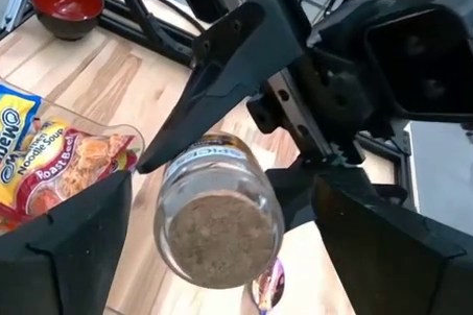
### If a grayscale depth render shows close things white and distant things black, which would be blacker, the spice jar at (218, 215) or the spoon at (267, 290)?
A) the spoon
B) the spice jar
A)

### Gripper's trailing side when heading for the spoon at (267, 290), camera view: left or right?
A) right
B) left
B)

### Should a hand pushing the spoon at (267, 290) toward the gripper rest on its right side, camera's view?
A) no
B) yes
B)

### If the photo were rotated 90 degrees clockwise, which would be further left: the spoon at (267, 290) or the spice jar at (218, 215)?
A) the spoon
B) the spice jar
A)

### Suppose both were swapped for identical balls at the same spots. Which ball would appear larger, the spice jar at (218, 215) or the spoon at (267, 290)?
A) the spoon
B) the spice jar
B)

